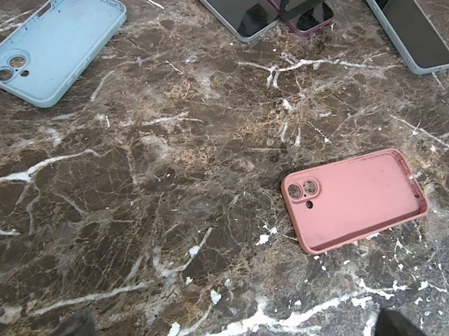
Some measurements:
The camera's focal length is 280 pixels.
**Of the blue phone case at column 392, row 33 and the dark phone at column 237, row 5, which is closer to the fingertips on the gripper?
[1] the blue phone case [2] the dark phone**
2

**Taking the pink phone case at column 347, row 199 as the fixed target, in which direction, right or left, must the dark phone travel within the frame?
[1] right [2] left**
1

**Which way in the image, up or down, should the robot move the blue phone case at column 392, row 33 to put it at the pink phone case at column 347, row 199?
[1] up [2] down**
2

